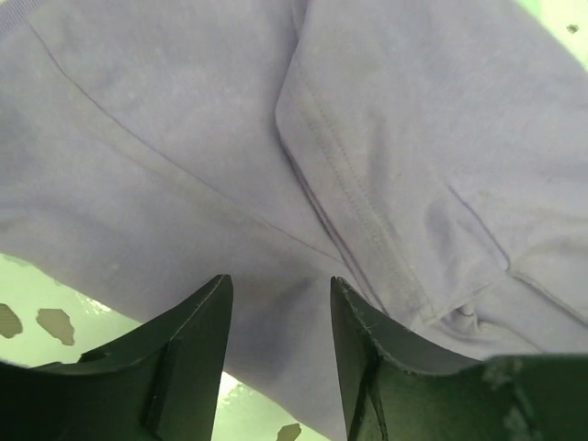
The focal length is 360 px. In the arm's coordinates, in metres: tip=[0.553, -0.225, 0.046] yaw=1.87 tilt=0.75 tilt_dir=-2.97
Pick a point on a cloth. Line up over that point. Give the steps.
Cloth: at (392, 146)
Going straight down, the gripper lands at: (275, 268)
Offset right in the image ≈ 0.058 m
Offset up in the image ≈ 0.060 m
Image right, in the arm's axes = (cos(yaw), sin(yaw)) = (cos(1.87), sin(1.87)) = (-0.295, 0.956)
Image up, in the arm's axes = (-sin(yaw), cos(yaw)) = (-0.956, -0.295)
Move = offset right × image right + offset up × image up = 0.058 × (-0.295, 0.956) + 0.060 × (-0.956, -0.295) = (-0.074, 0.038) m
Goal = tip + move = (0.553, -0.225) + (-0.074, 0.038) = (0.479, -0.187) m
Distance to move = √((-0.074)² + 0.038²) = 0.083 m
Lined up already (within 0.02 m)? 0.083 ≥ 0.02, so no
